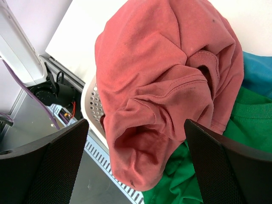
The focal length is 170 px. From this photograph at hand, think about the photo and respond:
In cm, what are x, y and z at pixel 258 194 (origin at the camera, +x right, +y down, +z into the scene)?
(4.6, 3.5, 6.2)

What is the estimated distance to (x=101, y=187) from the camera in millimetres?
398

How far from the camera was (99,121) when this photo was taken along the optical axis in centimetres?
36.8

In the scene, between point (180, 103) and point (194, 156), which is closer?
point (194, 156)

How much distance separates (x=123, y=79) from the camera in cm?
20.9

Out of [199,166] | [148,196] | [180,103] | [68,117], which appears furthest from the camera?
[68,117]

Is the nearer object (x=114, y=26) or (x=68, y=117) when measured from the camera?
(x=114, y=26)

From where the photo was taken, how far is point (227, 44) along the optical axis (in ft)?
0.574

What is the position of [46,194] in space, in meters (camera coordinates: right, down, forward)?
(-0.047, 0.047, 0.084)

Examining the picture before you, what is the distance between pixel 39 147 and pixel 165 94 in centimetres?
11.8

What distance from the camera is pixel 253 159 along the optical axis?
6.2cm

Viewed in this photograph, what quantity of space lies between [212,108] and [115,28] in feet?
0.490

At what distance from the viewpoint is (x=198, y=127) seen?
4.77 inches

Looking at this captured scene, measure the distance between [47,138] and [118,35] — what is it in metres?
0.148

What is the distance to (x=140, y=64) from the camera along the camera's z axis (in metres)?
0.197

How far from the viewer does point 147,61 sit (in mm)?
193

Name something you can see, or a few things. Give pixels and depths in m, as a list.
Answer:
- basket (94, 106): 0.390 m
- t-shirt (161, 76): 0.185 m
